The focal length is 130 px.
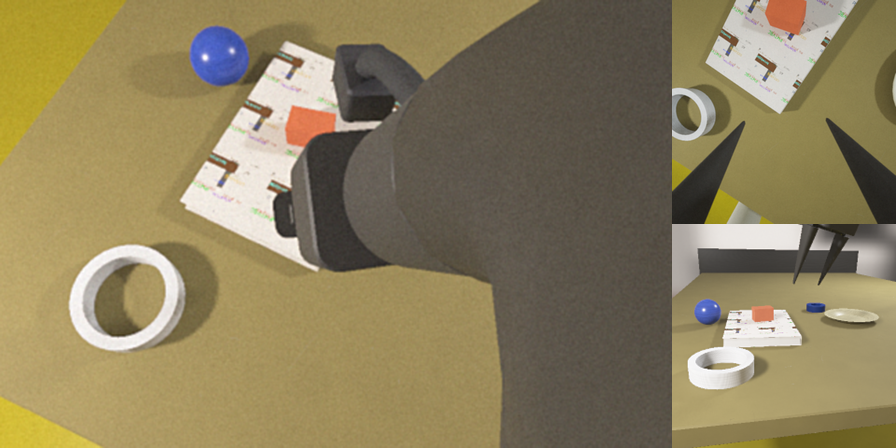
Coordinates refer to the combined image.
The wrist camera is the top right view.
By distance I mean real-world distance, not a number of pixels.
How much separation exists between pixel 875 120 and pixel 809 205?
0.21m

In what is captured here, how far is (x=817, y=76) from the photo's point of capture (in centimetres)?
21.7

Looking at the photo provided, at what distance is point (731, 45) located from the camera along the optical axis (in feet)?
0.68

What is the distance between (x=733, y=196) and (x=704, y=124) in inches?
6.72

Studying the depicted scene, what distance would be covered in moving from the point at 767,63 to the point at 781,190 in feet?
0.81

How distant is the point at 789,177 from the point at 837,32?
272 millimetres

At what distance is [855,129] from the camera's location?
0.22 metres

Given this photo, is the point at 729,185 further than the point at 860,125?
Yes

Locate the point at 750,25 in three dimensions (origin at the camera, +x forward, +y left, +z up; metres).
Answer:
(0.198, 0.052, 0.135)

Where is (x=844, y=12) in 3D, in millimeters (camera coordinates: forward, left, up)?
(181, -86, 141)

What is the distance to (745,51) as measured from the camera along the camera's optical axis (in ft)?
0.67

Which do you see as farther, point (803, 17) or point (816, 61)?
point (816, 61)

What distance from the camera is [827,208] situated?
0.832ft

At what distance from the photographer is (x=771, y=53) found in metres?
0.20

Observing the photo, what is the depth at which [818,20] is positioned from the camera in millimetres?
186

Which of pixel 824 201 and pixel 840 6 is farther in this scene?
pixel 824 201

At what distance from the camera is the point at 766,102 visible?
21.4 centimetres
